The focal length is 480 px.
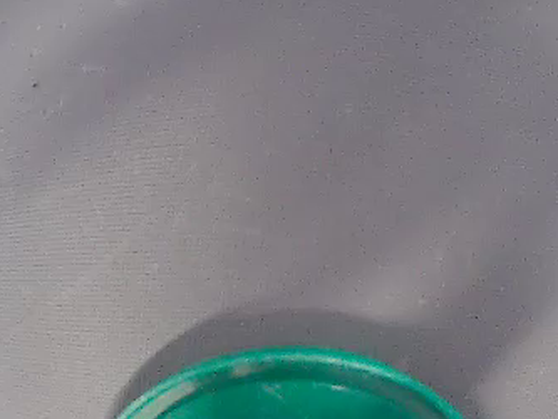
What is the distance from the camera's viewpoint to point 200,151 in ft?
0.263

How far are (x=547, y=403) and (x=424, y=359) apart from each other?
3.5 cm

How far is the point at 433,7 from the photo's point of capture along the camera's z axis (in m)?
0.081

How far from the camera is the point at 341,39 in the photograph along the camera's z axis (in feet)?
0.264

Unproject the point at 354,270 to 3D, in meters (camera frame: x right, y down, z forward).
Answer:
(0.013, 0.010, 0.080)

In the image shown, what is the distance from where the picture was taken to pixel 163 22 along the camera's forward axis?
3.17 inches

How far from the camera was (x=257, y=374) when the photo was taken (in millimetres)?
76

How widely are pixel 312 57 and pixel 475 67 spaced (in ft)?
0.105

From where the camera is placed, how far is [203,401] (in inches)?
3.01

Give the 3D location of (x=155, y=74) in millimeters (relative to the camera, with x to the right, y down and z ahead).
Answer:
(-23, -26, 80)

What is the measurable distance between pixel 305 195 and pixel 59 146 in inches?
1.90

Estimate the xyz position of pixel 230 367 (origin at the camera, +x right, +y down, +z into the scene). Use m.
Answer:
(-0.008, 0.026, 0.076)

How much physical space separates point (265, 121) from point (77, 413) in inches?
2.63

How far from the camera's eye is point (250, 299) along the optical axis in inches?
3.14

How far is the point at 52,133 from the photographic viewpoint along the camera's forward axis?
0.263 feet

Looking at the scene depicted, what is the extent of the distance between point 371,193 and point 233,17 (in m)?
0.042

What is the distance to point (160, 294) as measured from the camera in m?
0.080

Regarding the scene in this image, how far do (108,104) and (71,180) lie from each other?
16mm
